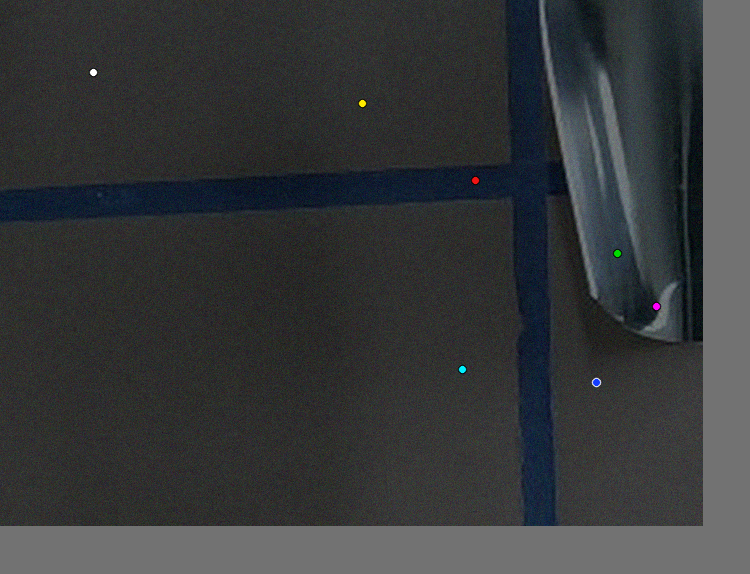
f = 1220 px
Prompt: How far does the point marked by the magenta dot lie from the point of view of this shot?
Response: about 13.2 in

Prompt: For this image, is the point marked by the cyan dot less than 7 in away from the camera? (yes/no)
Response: no

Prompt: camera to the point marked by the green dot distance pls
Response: about 13.2 in

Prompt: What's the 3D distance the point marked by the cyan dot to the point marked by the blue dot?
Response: about 1.6 in

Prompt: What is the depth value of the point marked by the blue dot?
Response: about 13.8 in

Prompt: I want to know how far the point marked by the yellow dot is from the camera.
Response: about 14.4 in

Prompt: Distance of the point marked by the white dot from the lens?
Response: about 14.8 in

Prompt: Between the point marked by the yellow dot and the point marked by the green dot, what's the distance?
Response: about 3.5 in

